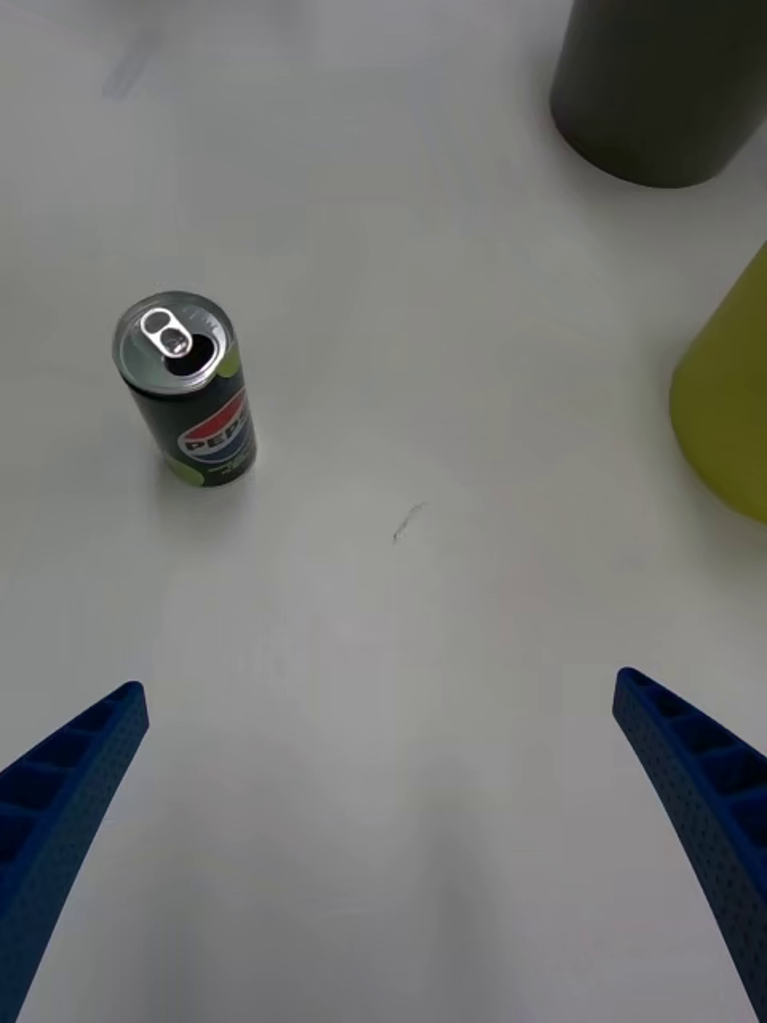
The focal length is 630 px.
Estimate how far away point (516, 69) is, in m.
0.503
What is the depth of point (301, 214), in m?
0.423
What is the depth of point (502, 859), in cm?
29.7
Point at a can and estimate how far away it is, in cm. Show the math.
Location: (184, 368)
Opposite edges: (140, 413), (240, 363)
Size in pixels = √((240 - 140)² + (413 - 363)²) = 112 px
Physical size ≈ 4.9 cm
Distance from the camera = focal length × physical size / size in pixels = 630 × 4.9 / 112 = 27.6 cm
